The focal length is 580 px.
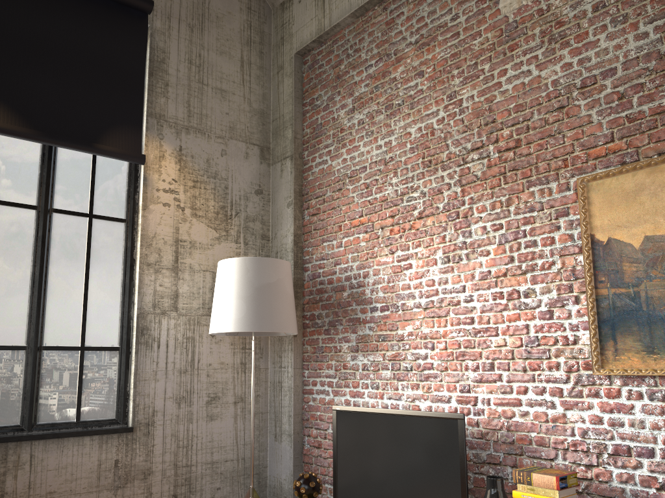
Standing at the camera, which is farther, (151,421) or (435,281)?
(151,421)

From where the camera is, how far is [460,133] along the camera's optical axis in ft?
12.8

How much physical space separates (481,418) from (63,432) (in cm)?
289

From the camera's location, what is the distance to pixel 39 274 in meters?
4.21

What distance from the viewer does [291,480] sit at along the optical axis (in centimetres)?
483

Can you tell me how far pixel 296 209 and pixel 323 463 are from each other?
2.21m

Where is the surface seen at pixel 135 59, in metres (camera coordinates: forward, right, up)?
(4.80, -1.65, 1.74)

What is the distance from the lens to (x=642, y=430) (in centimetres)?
285

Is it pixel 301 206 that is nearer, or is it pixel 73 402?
pixel 73 402

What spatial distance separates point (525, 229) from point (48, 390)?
3.49 metres

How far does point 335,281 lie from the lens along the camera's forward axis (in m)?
4.81

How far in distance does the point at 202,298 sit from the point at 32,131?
1.81 meters

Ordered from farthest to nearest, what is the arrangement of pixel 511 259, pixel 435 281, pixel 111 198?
pixel 111 198
pixel 435 281
pixel 511 259

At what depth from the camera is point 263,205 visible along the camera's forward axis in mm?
5464

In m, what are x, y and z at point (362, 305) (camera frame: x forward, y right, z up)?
(4.53, 0.24, -0.30)

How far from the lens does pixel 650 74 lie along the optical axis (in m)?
2.97

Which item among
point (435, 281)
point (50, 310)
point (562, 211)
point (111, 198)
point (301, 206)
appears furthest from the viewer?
point (301, 206)

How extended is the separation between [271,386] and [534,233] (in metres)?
2.81

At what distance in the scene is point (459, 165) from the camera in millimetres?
3883

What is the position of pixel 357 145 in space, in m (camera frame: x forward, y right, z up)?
(4.77, 0.21, 1.01)

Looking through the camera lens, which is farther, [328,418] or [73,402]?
[328,418]

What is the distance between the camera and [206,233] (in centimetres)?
504

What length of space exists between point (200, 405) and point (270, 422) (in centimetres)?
70
